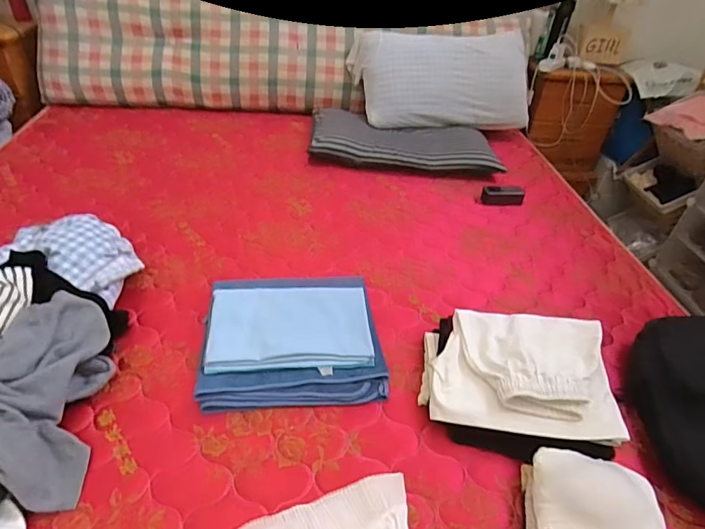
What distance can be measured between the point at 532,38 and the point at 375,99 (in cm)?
80.3

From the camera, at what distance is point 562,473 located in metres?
0.697

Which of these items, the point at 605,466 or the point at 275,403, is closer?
the point at 605,466

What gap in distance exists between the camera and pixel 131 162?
1.528m

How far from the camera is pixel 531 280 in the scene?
123.9 centimetres

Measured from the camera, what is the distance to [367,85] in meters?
1.745

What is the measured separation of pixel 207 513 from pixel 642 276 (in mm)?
1216

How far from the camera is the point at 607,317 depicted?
1113 mm

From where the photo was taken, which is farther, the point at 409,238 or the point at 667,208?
the point at 667,208

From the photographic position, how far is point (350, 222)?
4.427 feet

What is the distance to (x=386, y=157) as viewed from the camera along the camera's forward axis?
62.28 inches

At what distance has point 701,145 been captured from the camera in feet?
5.493

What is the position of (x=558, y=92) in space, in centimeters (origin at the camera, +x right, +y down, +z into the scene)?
(88.8, -73.9, 196.3)

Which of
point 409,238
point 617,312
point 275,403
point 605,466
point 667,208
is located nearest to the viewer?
point 605,466

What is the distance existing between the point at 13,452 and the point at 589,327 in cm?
96.3

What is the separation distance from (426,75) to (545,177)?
0.587m

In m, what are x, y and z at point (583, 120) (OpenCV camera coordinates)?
(0.993, -0.621, 1.963)

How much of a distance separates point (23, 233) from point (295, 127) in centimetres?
108.3

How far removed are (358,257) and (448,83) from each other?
0.942 meters

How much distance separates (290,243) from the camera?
1.229 meters

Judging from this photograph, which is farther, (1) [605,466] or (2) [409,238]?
(2) [409,238]

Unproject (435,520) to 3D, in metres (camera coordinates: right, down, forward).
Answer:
(0.126, 0.388, 0.691)

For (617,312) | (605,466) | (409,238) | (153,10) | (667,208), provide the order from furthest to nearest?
(667,208) → (153,10) → (409,238) → (617,312) → (605,466)
